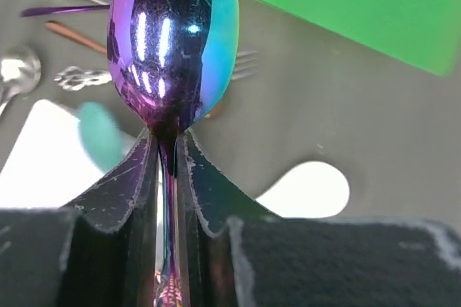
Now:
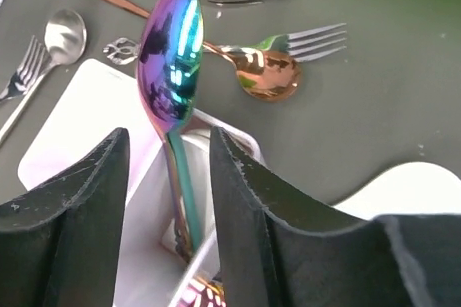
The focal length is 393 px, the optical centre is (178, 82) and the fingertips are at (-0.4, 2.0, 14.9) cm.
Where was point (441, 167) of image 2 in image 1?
[331, 166]
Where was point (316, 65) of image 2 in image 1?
[236, 84]
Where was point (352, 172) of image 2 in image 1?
[267, 171]
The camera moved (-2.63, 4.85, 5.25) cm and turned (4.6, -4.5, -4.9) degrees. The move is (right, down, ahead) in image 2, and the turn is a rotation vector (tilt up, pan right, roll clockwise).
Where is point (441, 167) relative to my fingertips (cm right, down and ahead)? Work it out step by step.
Match in image 1: (331, 166)
Lens distortion: small
With the camera's turn undone = (331, 166) rotated by (-4.6, 4.5, 4.9) degrees = (362, 218)
Shift in x = 362 - 441 = -79 px
Pixels from centre = 362 - 178 = 184 px
Depth = (focal length * move right - pixels from centre * move ahead) / shift = (393 * (-2.63) - 184 * 5.25) / (-79) = (-1033.59 - 966) / (-79) = -1999.59 / (-79) = 25.3 cm
Right of the camera ~ 17.1 cm
Down from the camera ~ 5.6 cm
Offset = (right, down, depth) - fingertips = (17.1, 5.6, 25.3) - (-0.4, 2.0, 14.9) = (17.5, 3.6, 10.4) cm
Is that point where the fingertips would close? no
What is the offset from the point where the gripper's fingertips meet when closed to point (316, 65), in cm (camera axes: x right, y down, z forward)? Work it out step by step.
Match in image 1: (236, 84)
Lens distortion: small
With the camera's turn undone = (236, 84) rotated by (-4.6, 4.5, 4.9) degrees = (267, 122)
Shift in y = 122 - 65 = 57 px
Pixels from centre = 122 - 82 = 40 px
Depth = (focal length * move down - pixels from centre * move ahead) / shift = (393 * 4.85 - 40 * 5.25) / 57 = (1906.05 - 210) / 57 = 1696.05 / 57 = 29.8 cm
Right of the camera = (x - centre x) * depth / focal length = (316 - 178) * 29.8 / 393 = 10.5 cm
Down from the camera = (y - centre y) * depth / focal length = (65 - 82) * 29.8 / 393 = -1.3 cm
Offset = (right, down, depth) - fingertips = (10.5, -1.3, 29.8) - (-0.4, 2.0, 14.9) = (10.9, -3.3, 14.9) cm
Is that point where the fingertips would close? no
